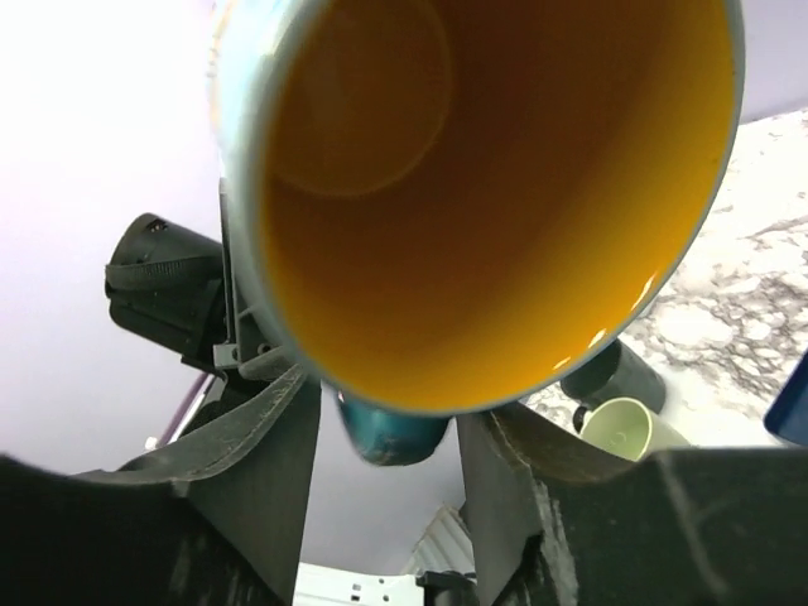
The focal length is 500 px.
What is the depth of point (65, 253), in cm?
63.7
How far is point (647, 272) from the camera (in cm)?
9.2
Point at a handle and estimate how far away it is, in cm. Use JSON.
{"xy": [389, 429], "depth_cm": 11.8}
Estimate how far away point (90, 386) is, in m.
0.66
